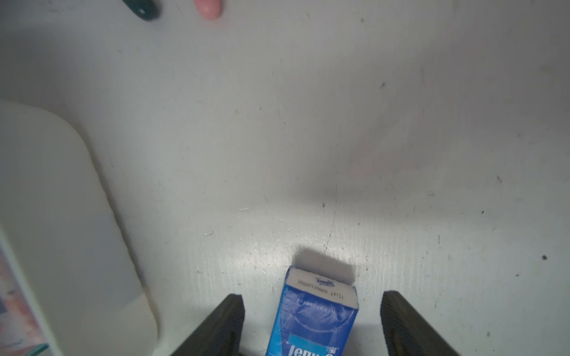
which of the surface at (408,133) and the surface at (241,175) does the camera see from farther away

surface at (241,175)

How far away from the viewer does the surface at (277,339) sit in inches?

5.2

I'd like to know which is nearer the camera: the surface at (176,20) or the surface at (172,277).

surface at (176,20)

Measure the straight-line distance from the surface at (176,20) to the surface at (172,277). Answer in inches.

7.2

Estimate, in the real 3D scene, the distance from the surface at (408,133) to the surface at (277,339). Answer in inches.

6.0

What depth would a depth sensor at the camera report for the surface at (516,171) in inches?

4.9

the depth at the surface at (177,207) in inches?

6.3

